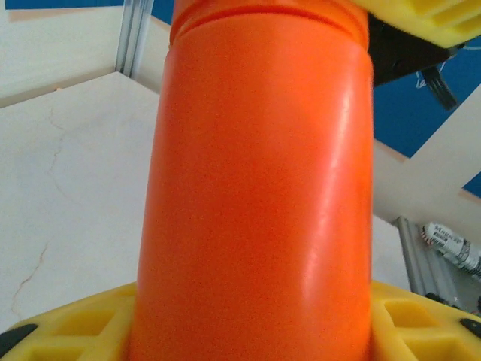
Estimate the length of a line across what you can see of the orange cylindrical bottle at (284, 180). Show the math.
True size: about 4.8 cm
Opposite edges: (149, 179), (370, 182)
Size in pixels = sqrt((370 - 149)^2 + (182 - 179)^2) = 221 px
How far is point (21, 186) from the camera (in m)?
0.349
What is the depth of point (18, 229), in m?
0.311
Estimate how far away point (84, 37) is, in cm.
53.3
